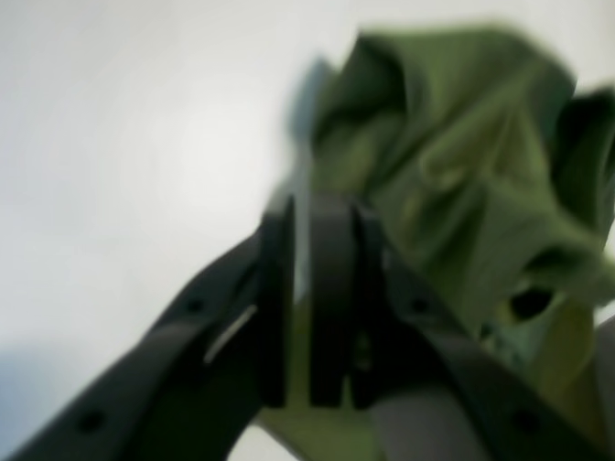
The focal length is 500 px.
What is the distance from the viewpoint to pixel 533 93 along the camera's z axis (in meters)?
0.20

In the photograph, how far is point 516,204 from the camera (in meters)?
0.15

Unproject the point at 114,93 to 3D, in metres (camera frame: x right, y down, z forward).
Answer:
(-0.067, -0.048, 0.178)

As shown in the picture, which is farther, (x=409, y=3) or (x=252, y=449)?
(x=409, y=3)

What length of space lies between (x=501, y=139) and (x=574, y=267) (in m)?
0.07

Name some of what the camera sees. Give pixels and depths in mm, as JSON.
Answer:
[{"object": "shirt", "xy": [470, 180], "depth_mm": 173}]

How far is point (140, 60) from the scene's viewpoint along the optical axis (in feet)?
0.61

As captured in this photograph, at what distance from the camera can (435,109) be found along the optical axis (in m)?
0.18

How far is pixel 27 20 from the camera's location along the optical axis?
6.55 inches

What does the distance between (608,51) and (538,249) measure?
12.99 inches

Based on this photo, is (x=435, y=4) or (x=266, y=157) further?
(x=435, y=4)

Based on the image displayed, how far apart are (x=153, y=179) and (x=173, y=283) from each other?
3.8cm

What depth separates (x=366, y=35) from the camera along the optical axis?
196mm

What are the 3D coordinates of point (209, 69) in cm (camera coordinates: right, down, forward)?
(-3.8, -6.2, 19.8)

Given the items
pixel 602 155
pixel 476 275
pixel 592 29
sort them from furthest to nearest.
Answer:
pixel 592 29, pixel 602 155, pixel 476 275

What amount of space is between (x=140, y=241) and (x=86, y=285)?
0.02 meters

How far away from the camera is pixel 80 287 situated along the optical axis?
163mm

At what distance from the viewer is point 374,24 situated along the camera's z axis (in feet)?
0.80
